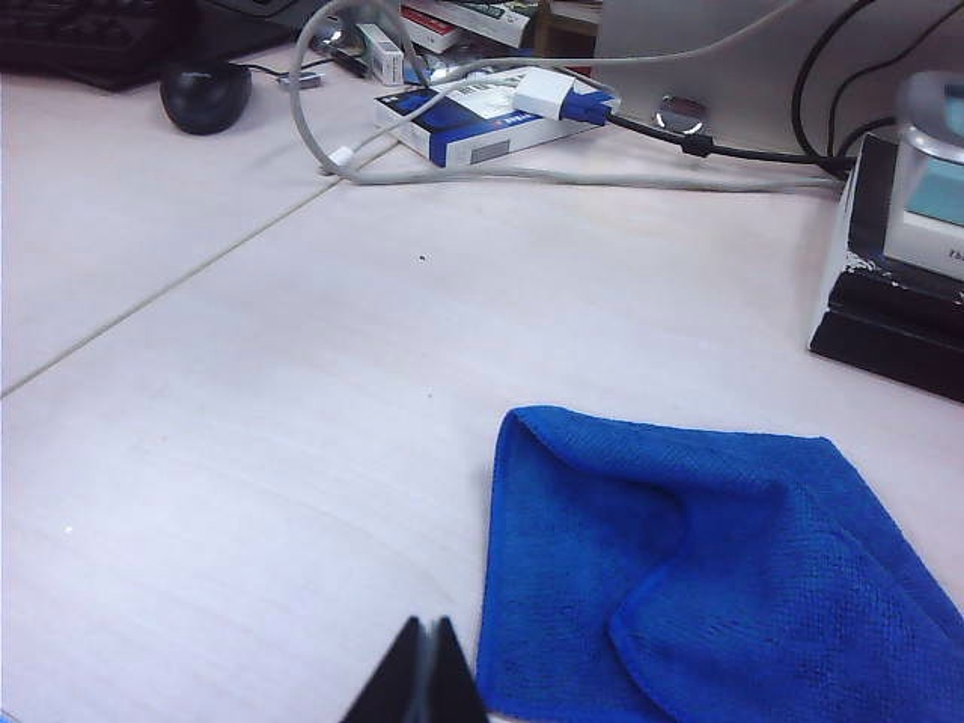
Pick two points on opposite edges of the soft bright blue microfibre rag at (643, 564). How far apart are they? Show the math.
Physical span: about 15.9 cm
Edge pixels: (488, 564), (922, 564)
Apparent span = 922 - 488 = 434 px
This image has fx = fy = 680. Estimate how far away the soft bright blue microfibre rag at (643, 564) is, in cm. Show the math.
Depth = focal length * physical span / apparent span = 680 * 15.9 / 434 = 24.9 cm
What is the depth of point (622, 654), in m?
0.221
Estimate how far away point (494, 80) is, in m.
0.598
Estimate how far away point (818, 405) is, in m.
0.345
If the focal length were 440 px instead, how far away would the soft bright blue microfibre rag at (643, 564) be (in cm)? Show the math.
Depth = focal length * physical span / apparent span = 440 * 15.9 / 434 = 16.1 cm
